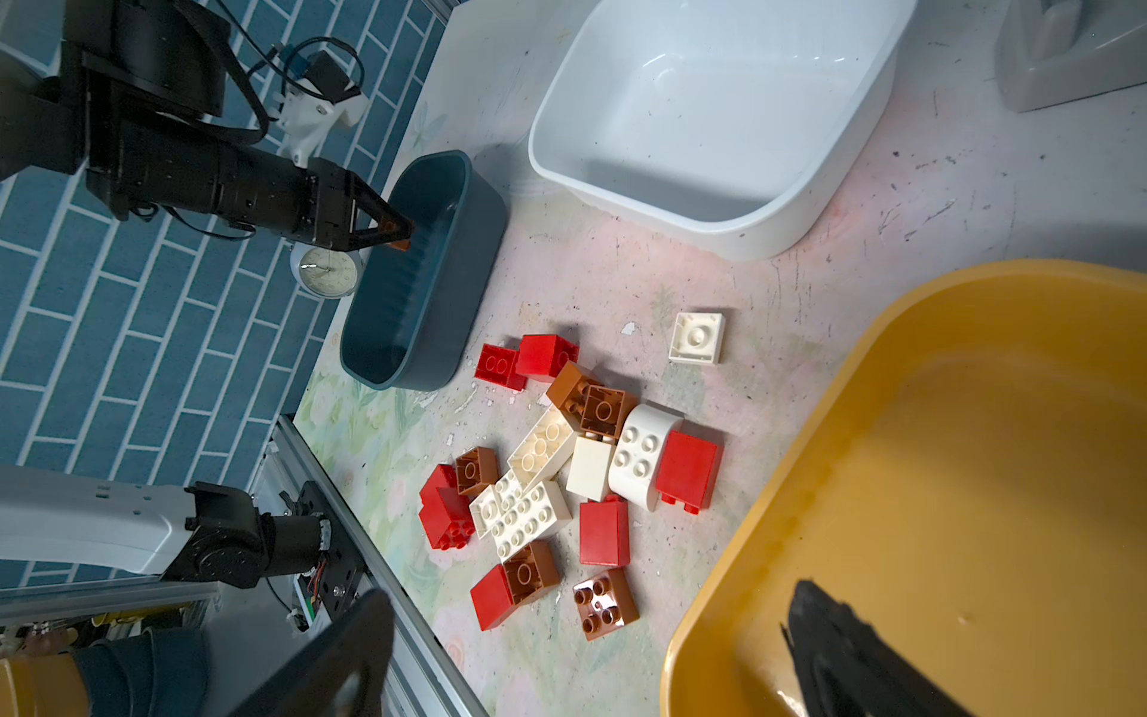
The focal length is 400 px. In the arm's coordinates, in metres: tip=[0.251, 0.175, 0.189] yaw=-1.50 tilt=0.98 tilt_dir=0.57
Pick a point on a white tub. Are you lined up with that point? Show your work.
White tub: pixel (714, 124)
Where the gripper would land, going straight down: (724, 569)
Error right in the picture ≈ 0.015 m (measured in the arm's xy plane; from this camera angle, the point appears left of the landing spot)
Error up in the picture ≈ 0.293 m
Picture right, in the arm's axes = (cos(yaw), sin(yaw)) = (cos(-1.50), sin(-1.50)) = (0.071, -0.997)
Picture up, in the arm's axes = (-sin(yaw), cos(yaw)) = (0.997, 0.071)
Move = error right × picture right + error up × picture up = 0.015 × (0.071, -0.997) + 0.293 × (0.997, 0.071) = (0.293, 0.006) m
Goal = tip + move = (0.251, 0.175) + (0.293, 0.006) = (0.544, 0.181) m
Distance to move = √(0.293² + 0.006²) = 0.293 m
Lined up (within 0.02 m)? 0.293 ≥ 0.02, so no
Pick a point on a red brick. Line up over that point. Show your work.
Red brick: pixel (604, 532)
Where the gripper would land, going straight down: (724, 569)
Error right in the picture ≈ -0.095 m
Error up in the picture ≈ 0.015 m
Picture right, in the arm's axes = (cos(yaw), sin(yaw)) = (cos(-1.50), sin(-1.50)) = (0.071, -0.997)
Picture up, in the arm's axes = (-sin(yaw), cos(yaw)) = (0.997, 0.071)
Move = error right × picture right + error up × picture up = -0.095 × (0.071, -0.997) + 0.015 × (0.997, 0.071) = (0.008, 0.096) m
Goal = tip + move = (0.251, 0.175) + (0.008, 0.096) = (0.259, 0.271) m
Distance to move = √(0.008² + 0.096²) = 0.096 m
Lined up already (within 0.02 m)? 0.096 ≥ 0.02, so no
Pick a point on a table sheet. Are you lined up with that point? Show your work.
Table sheet: pixel (652, 273)
Where the gripper would land, going straight down: (724, 569)
Error right in the picture ≈ -0.049 m
Error up in the picture ≈ 0.194 m
Picture right, in the arm's axes = (cos(yaw), sin(yaw)) = (cos(-1.50), sin(-1.50)) = (0.071, -0.997)
Picture up, in the arm's axes = (-sin(yaw), cos(yaw)) = (0.997, 0.071)
Move = error right × picture right + error up × picture up = -0.049 × (0.071, -0.997) + 0.194 × (0.997, 0.071) = (0.190, 0.063) m
Goal = tip + move = (0.251, 0.175) + (0.190, 0.063) = (0.441, 0.238) m
Distance to move = √(0.190² + 0.063²) = 0.200 m
Lined up (within 0.02 m)? 0.200 ≥ 0.02, so no
